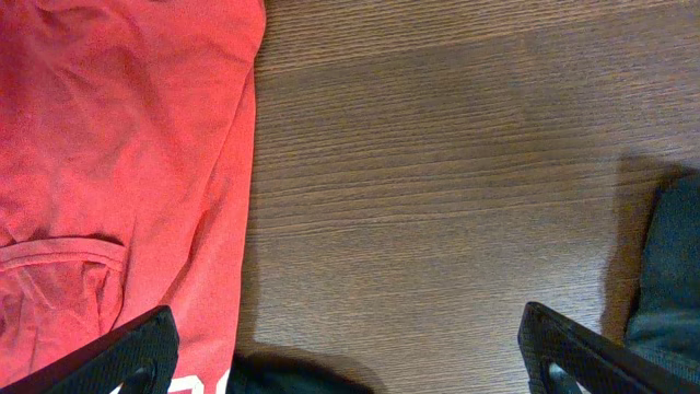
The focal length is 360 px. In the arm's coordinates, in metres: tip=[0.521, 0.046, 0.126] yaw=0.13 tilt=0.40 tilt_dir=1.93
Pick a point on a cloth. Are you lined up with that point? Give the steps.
Cloth: at (127, 93)
Going straight down, the gripper lands at: (369, 237)
Gap right in the picture ≈ -0.144 m
Gap up in the picture ≈ 0.087 m
Picture right, in the arm's axes = (cos(yaw), sin(yaw)) = (cos(0.13), sin(0.13)) = (0.992, 0.130)
Picture up, in the arm's axes = (-sin(yaw), cos(yaw)) = (-0.130, 0.992)
Move = gap right × picture right + gap up × picture up = -0.144 × (0.992, 0.130) + 0.087 × (-0.130, 0.992) = (-0.154, 0.068) m
New position = tip + move = (0.521, 0.046) + (-0.154, 0.068) = (0.367, 0.114) m
Distance to move = √((-0.154)² + 0.068²) = 0.168 m
Lined up (within 0.02 m)? 0.168 ≥ 0.02, so no
